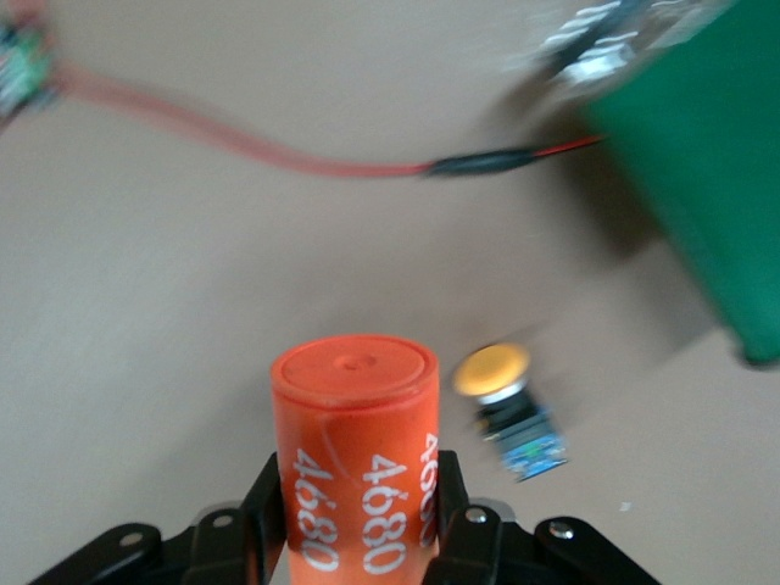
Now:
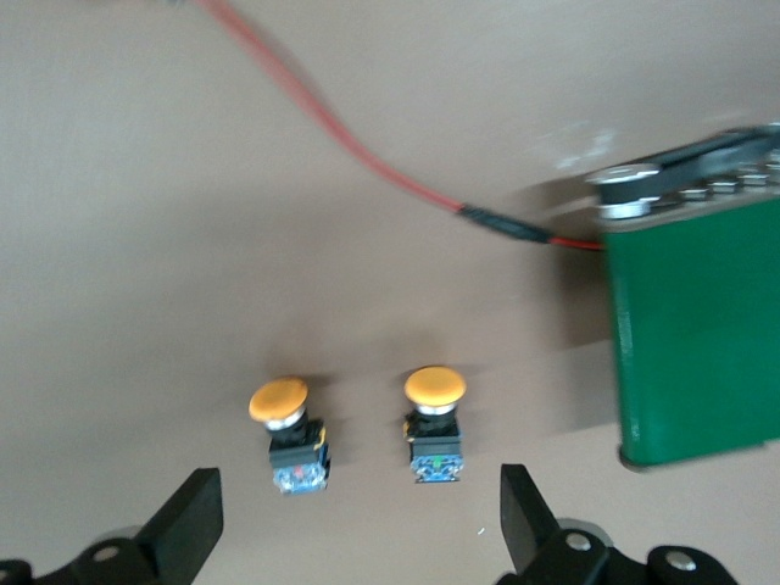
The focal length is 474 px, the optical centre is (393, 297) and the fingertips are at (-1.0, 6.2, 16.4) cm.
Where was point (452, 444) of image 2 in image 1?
[537, 426]
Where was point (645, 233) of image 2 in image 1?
[646, 80]
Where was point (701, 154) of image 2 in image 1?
out of view
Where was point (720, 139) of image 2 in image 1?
out of view
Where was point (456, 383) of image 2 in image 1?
[510, 356]
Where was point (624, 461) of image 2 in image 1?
[755, 364]
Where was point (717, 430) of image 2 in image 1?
out of view
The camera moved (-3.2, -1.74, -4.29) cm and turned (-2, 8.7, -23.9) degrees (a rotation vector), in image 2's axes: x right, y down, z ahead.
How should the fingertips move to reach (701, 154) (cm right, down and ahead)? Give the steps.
In image 1: out of view, so can't triangulate
Estimated depth ≈ 23.5 cm
Right of the camera ≈ 15.4 cm
Down from the camera ≈ -7.2 cm
Offset = (right, down, depth) − fingertips = (15.4, -7.2, 23.5) − (-1.0, 6.2, 16.4) = (16.4, -13.4, 7.1) cm
Between the fingers? no
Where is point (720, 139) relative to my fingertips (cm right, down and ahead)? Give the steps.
In image 1: out of view, so can't triangulate
Estimated depth ≈ 25.7 cm
Right of the camera ≈ 18.0 cm
Down from the camera ≈ -8.7 cm
Offset = (right, down, depth) − fingertips = (18.0, -8.7, 25.7) − (-1.0, 6.2, 16.4) = (19.0, -14.9, 9.3) cm
Between the fingers? no
